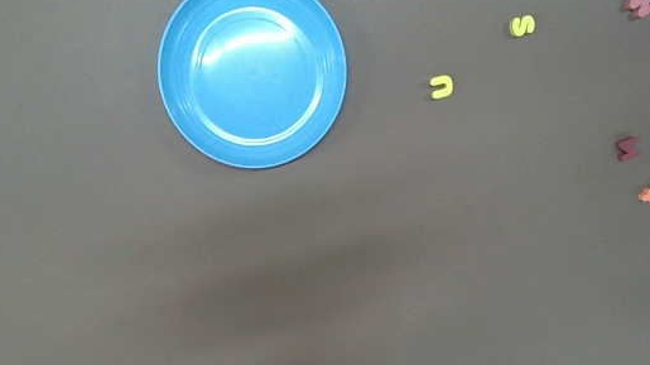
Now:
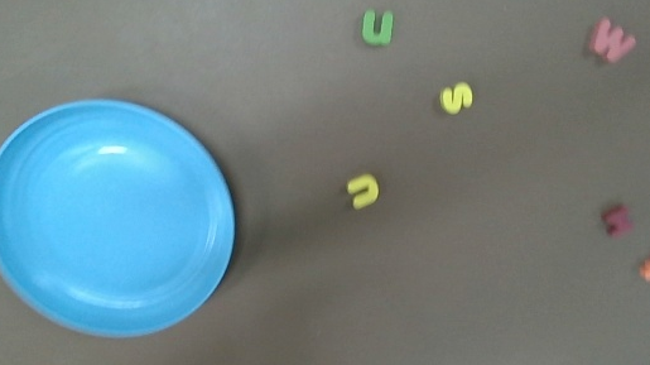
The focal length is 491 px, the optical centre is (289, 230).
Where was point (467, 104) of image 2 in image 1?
[530, 31]
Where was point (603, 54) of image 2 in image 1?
[635, 11]
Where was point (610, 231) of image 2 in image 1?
[620, 157]
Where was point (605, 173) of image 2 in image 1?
[622, 107]
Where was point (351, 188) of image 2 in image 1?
[433, 83]
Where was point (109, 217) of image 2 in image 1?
[248, 72]
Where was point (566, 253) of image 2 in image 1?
[584, 168]
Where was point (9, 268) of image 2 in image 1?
[167, 95]
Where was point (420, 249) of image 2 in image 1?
[475, 144]
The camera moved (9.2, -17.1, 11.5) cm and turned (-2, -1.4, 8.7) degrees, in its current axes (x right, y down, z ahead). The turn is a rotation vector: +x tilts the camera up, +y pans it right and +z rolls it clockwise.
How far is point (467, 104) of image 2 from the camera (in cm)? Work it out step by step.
Match in image 1: (530, 31)
Lens distortion: small
Without the rotation = (530, 31) rotated by (2, 1.4, -8.7) degrees = (514, -28)
Parallax in y = -28 - 104 = -132 px
Pixels from centre = -28 - 230 = -258 px
Depth = (focal length · move down - pixels from centre · move ahead) / parallax = (491 · (-17.1) - (-258) · 11.5) / (-132) = (-8396.1 - (-2967)) / (-132) = -5429.1 / (-132) = 41.1 cm
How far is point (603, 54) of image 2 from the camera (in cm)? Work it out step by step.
Match in image 1: (635, 11)
Lens distortion: small
Without the rotation = (635, 11) rotated by (2, 1.4, -8.7) degrees = (620, -67)
Parallax in y = -67 - 54 = -121 px
Pixels from centre = -67 - 230 = -297 px
Depth = (focal length · move down - pixels from centre · move ahead) / parallax = (491 · (-17.1) - (-297) · 11.5) / (-121) = (-8396.1 - (-3415.5)) / (-121) = -4980.6 / (-121) = 41.2 cm
